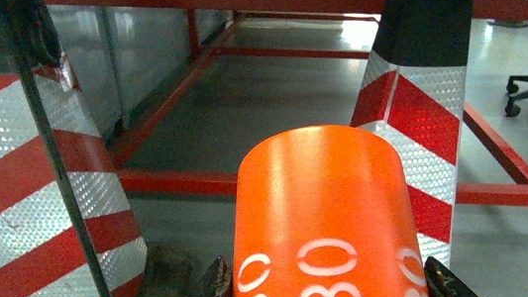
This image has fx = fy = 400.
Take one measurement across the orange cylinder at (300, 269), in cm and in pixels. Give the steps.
Physical span ~ 3.9 cm
Edges: (234, 269), (422, 269)
Span in pixels = 422 - 234 = 188 px
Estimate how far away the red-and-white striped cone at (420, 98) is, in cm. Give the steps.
Physical span ~ 14.4 cm
Edges: (359, 93), (463, 102)
Span in pixels = sqrt((463 - 359)**2 + (102 - 93)**2) = 104 px
Distance from the camera = focal length * physical span / span in pixels = 400 * 14.4 / 104 = 55.4 cm
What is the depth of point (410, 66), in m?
0.499
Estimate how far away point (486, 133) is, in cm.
124.5
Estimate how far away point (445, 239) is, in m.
0.617
